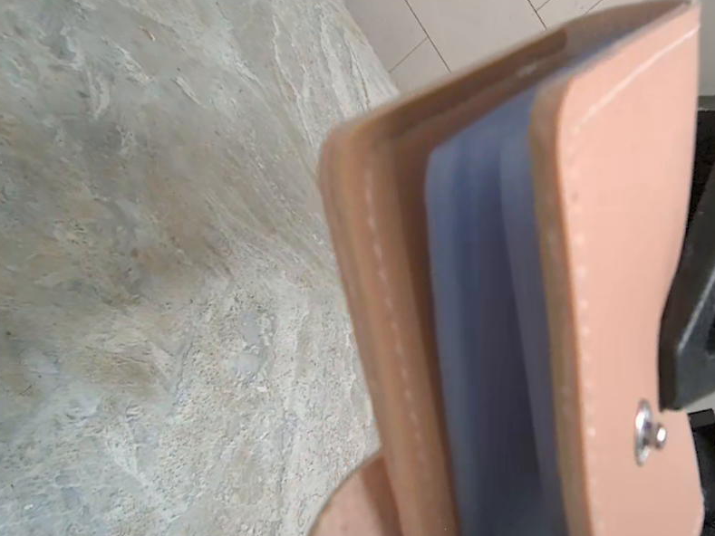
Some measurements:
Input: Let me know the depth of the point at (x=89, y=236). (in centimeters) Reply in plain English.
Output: Somewhere near 30.8 centimeters.
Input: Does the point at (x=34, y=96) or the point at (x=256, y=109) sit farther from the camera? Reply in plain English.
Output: It's the point at (x=256, y=109).
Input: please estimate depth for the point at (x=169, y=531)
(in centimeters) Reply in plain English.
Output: Roughly 26.8 centimeters.
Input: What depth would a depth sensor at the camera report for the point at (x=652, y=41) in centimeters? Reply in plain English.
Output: The depth is 7.6 centimeters.
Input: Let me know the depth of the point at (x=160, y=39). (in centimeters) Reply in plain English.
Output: Approximately 41.4 centimeters.
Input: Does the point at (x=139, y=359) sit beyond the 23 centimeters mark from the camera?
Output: Yes
